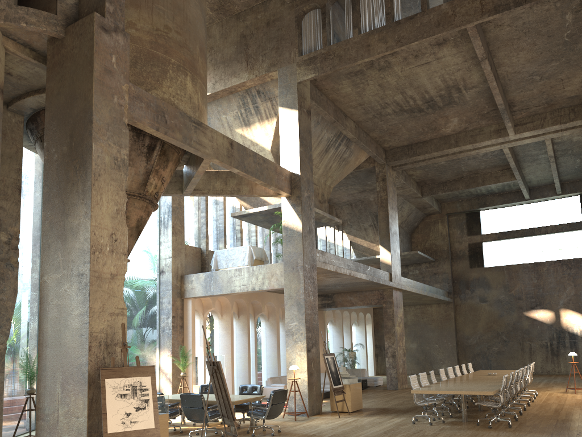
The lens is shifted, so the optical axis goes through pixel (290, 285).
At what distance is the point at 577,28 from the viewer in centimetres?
1241

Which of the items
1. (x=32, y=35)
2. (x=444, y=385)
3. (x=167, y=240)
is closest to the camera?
(x=32, y=35)

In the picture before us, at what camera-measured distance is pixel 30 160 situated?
43.6m

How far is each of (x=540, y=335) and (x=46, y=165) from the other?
24.2 m

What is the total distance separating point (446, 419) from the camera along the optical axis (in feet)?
36.9

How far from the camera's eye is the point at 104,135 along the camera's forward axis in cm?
697

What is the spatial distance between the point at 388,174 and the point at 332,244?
6069mm

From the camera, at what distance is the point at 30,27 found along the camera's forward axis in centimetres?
709

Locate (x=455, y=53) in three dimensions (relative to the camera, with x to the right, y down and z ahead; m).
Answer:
(4.40, -6.20, 13.35)

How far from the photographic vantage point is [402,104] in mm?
16117

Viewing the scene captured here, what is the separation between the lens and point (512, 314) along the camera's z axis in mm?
25652

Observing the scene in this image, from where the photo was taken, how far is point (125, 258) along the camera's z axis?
7.10 metres

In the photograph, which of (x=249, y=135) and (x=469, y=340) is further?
(x=469, y=340)

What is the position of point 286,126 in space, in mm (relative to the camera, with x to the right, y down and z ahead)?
(-131, -4326, 13512)

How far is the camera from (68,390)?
6.58 meters

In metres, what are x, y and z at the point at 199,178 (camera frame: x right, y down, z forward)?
(-2.14, -2.51, 11.64)

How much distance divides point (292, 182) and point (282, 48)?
3.86 metres

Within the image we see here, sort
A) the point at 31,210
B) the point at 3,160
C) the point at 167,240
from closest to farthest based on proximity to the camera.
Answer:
the point at 3,160, the point at 167,240, the point at 31,210

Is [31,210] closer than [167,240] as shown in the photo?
No

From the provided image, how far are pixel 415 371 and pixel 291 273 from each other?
55.5ft

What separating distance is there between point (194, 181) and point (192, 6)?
364cm

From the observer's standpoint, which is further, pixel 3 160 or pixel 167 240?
pixel 167 240

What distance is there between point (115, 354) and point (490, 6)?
10.7 metres
